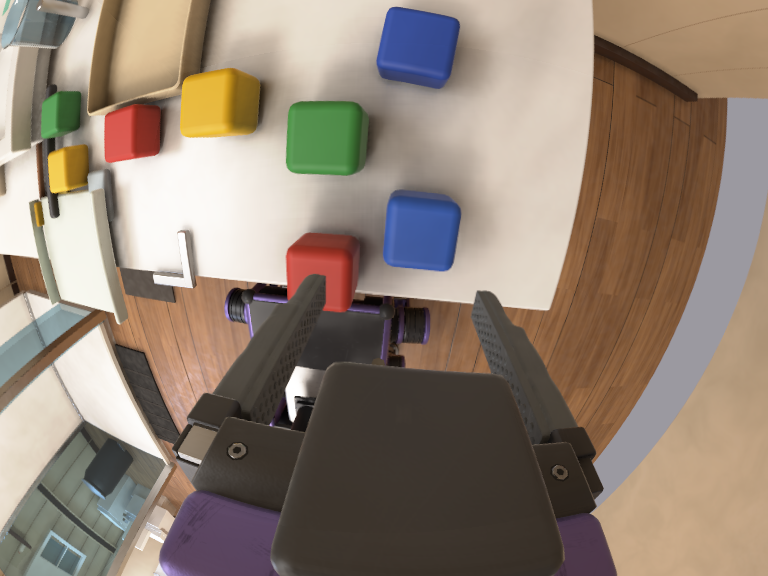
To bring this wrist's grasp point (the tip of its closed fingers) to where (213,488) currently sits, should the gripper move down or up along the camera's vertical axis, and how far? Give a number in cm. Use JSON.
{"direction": "down", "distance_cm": 3.2}

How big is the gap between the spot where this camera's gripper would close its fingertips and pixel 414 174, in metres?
0.112

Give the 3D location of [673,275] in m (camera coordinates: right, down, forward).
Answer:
(1.492, -0.064, 1.119)

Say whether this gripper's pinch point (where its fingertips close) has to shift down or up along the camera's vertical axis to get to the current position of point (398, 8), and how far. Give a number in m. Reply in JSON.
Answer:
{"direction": "up", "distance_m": 0.187}

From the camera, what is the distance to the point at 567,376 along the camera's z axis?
138.9cm

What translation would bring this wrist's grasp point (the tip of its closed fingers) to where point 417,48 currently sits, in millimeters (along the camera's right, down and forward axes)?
(12, -157, -11)

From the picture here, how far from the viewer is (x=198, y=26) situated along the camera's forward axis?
165 millimetres

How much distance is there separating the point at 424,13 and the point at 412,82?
0.054 meters

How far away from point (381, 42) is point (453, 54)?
47 millimetres

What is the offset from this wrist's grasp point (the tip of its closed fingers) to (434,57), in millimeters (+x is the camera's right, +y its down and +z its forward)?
(23, -151, -9)

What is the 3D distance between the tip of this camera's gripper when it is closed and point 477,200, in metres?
0.120

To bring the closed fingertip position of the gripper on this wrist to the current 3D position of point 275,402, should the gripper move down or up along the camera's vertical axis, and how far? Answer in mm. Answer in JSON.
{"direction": "down", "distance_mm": 34}

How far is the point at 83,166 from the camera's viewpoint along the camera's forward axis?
21.7 cm

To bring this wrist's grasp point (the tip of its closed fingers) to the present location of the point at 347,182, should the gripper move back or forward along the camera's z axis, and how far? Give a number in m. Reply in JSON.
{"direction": "forward", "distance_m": 0.067}

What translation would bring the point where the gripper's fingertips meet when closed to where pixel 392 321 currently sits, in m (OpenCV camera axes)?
(0.010, 0.071, 0.529)

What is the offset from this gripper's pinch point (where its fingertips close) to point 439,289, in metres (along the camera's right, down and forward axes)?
(0.039, -0.003, 0.101)

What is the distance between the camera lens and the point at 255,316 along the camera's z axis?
2.130 feet

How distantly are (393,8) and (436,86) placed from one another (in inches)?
2.58

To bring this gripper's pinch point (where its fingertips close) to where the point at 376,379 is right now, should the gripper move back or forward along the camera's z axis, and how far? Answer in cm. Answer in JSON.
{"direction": "back", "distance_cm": 12.2}

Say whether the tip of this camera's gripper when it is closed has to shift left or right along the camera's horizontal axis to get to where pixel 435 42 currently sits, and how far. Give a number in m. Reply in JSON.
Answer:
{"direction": "right", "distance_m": 0.024}
